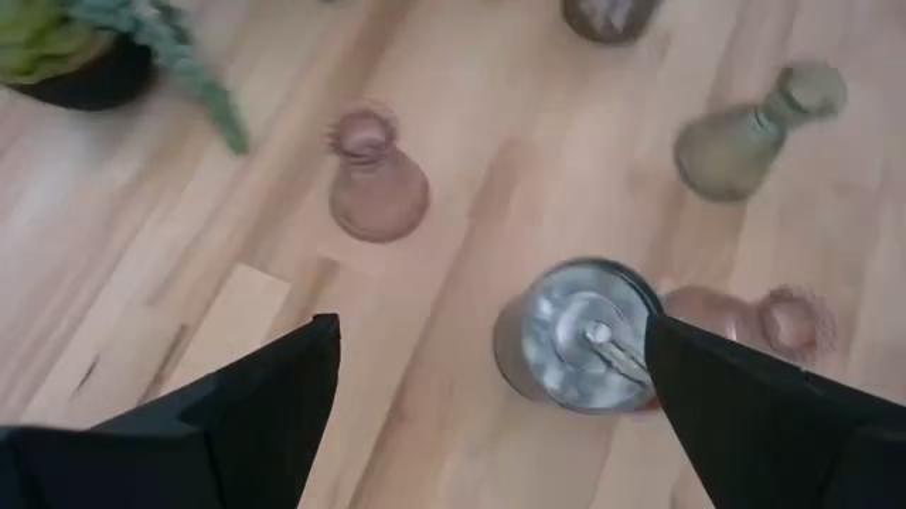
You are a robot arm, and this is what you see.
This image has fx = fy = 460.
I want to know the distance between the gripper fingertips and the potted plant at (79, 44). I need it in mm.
Approximately 324 mm.
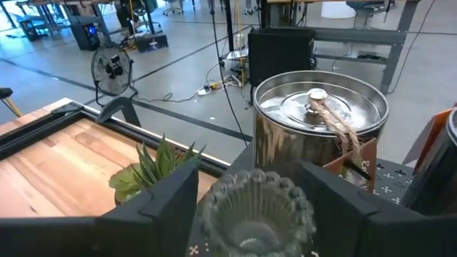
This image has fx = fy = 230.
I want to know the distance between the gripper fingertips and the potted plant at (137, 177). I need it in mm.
Approximately 227 mm.
